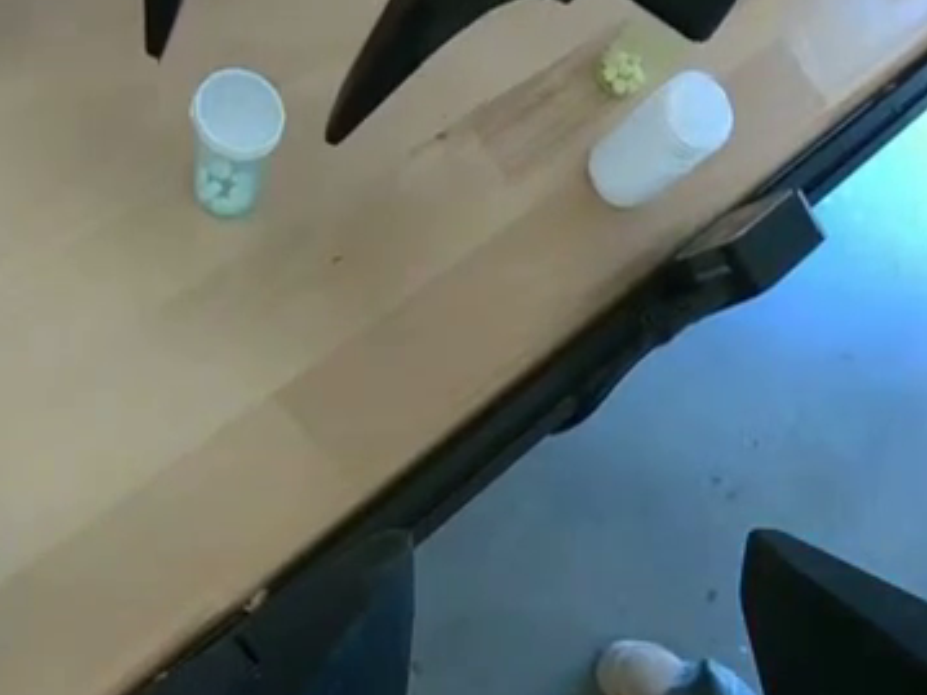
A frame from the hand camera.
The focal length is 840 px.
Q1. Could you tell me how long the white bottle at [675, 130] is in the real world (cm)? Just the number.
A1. 6.6

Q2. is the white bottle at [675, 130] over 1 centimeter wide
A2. Yes

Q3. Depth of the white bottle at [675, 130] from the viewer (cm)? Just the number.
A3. 31.2

